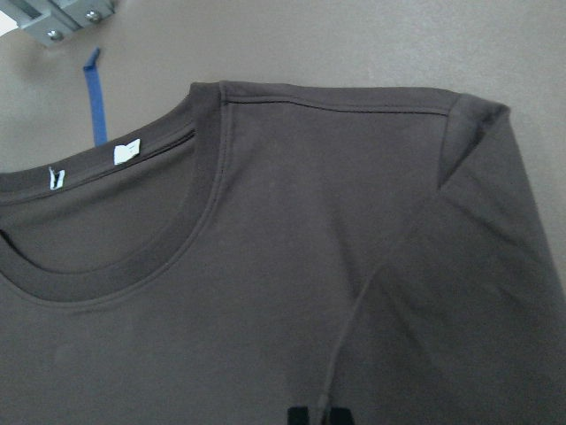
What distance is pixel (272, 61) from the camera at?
Approx. 24.7 cm

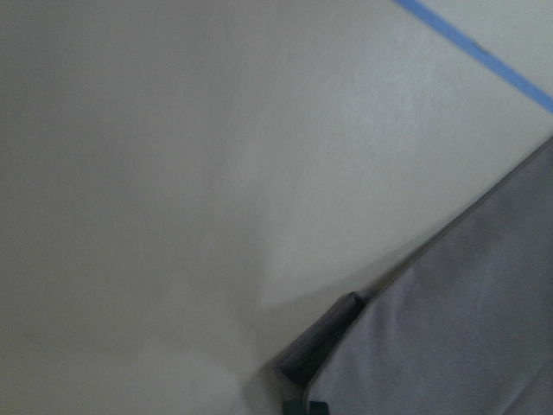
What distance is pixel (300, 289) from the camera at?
Approx. 19.5 cm

